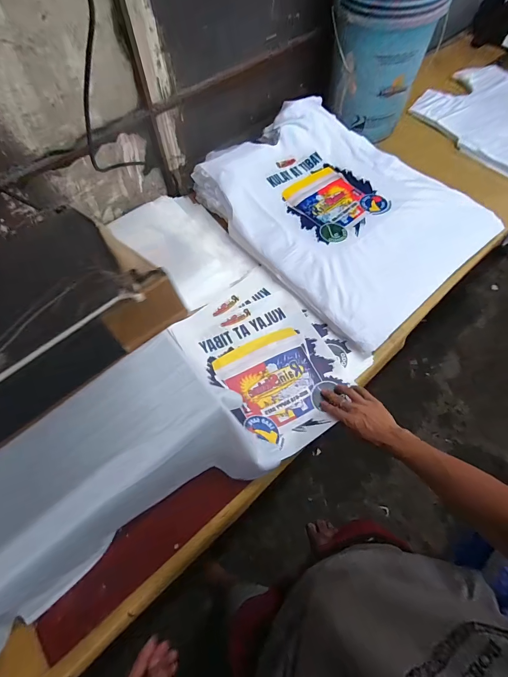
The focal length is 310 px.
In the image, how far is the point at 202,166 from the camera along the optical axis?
2.738 feet

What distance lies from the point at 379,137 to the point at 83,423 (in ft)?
3.964

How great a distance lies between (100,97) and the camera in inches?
26.23

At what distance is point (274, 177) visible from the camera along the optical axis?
0.870 m

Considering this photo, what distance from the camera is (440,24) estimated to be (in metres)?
0.855

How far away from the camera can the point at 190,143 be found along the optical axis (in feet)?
2.959

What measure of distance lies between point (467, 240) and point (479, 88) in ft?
2.810

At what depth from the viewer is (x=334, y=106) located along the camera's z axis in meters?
1.012

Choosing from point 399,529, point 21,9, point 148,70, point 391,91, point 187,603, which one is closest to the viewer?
point 21,9

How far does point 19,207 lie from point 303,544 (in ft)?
4.566

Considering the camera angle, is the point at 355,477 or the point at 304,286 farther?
the point at 355,477

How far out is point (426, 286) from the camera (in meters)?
0.742

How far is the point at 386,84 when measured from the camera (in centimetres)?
91.1

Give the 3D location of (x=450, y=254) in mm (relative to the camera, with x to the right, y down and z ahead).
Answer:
(484, -208, 778)

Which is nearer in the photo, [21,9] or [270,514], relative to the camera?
[21,9]

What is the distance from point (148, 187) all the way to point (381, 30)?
29.02 inches

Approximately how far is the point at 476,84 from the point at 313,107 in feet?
2.494

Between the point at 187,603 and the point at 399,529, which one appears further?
the point at 399,529

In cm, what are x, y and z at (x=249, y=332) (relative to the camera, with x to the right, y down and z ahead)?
(-1.1, -1.5, 74.3)

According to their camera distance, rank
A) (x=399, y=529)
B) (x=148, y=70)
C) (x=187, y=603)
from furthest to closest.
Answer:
(x=399, y=529) → (x=187, y=603) → (x=148, y=70)

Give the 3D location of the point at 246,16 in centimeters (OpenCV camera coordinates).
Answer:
(-1.9, -81.4, 77.8)

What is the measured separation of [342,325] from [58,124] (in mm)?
751

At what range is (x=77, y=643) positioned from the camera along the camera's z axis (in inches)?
19.69
